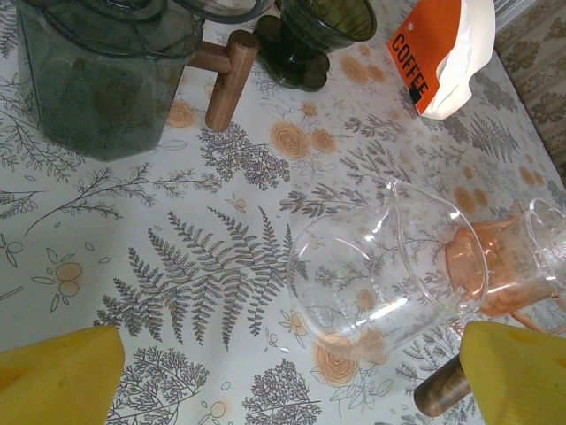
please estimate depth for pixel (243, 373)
226 mm
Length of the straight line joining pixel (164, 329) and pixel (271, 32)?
302 mm
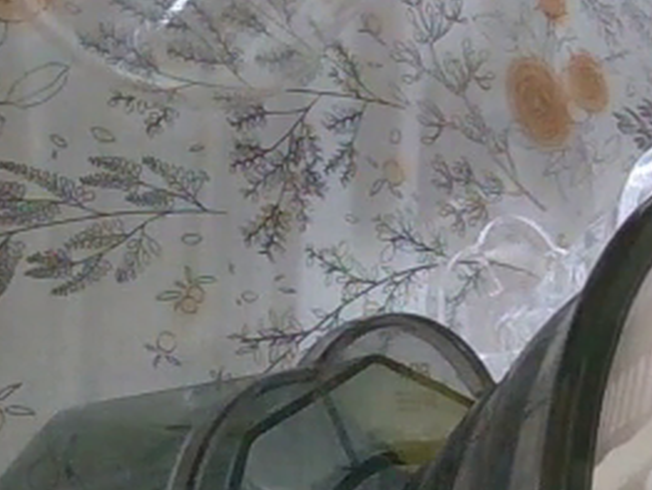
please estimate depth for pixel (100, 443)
198 mm
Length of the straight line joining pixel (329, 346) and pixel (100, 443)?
61 mm
